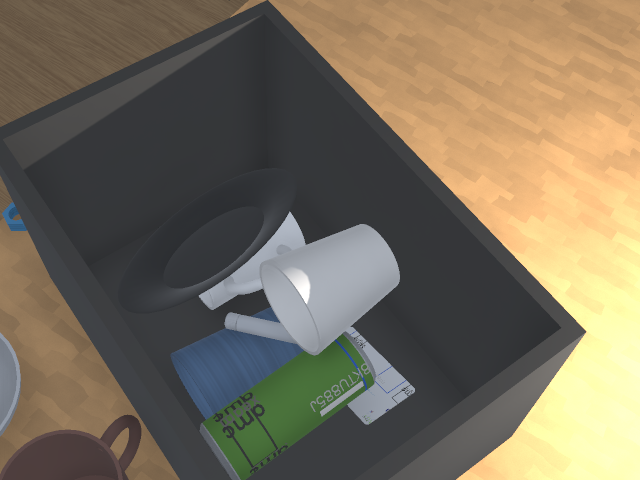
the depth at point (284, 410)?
62.1 cm
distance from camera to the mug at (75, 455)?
67.1 cm
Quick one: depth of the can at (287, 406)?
62.2 cm
